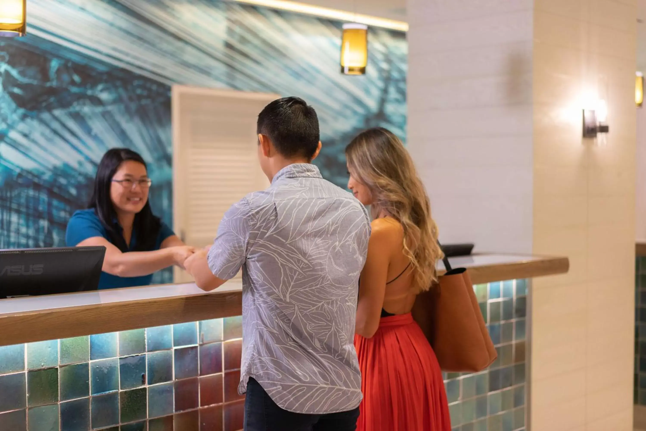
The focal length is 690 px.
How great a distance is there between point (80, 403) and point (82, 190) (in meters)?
3.20

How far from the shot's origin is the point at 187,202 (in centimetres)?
569

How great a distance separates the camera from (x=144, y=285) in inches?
106

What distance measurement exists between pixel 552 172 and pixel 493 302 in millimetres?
875

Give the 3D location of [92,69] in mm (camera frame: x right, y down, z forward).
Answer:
(-1668, -1054, 5035)

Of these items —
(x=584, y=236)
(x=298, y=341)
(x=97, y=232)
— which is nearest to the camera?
(x=298, y=341)

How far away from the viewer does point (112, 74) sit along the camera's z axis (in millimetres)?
5121

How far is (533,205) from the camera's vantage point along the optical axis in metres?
3.62

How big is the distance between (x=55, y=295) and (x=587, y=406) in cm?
309

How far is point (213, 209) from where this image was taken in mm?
5887

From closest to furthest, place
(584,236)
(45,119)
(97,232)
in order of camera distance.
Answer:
1. (97,232)
2. (584,236)
3. (45,119)

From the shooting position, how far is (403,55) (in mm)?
6887

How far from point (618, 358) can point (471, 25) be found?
2168 millimetres

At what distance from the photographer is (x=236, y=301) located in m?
2.16

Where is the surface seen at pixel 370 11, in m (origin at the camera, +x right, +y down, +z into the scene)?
(0.43, -1.81, 6.17)

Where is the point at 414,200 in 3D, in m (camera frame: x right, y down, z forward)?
(0.29, -0.05, 2.16)

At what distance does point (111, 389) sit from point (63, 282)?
0.38 meters

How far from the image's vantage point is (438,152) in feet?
13.3

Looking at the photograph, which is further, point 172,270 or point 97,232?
point 172,270

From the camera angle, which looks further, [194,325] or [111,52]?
[111,52]

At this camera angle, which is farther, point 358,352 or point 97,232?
point 97,232

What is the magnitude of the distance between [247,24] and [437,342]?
13.6 feet

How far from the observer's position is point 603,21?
397 cm
